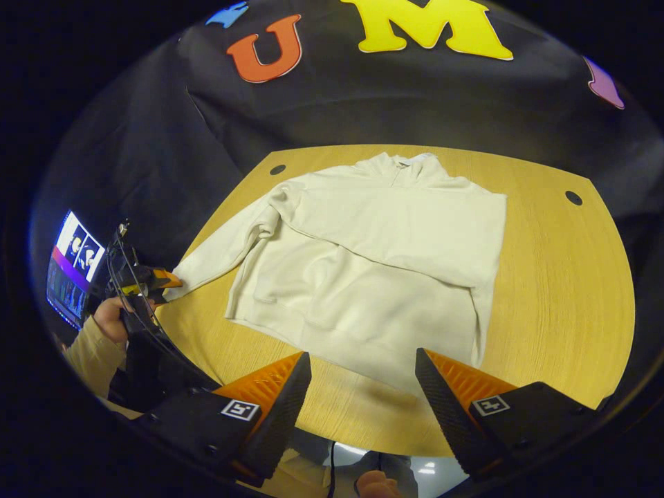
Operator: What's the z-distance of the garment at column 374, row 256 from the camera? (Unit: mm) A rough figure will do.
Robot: 349 mm
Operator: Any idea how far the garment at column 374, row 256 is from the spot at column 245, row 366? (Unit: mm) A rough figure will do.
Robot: 310 mm
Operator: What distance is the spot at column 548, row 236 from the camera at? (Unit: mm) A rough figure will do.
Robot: 271 mm
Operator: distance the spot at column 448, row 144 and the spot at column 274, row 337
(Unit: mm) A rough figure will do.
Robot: 678 mm
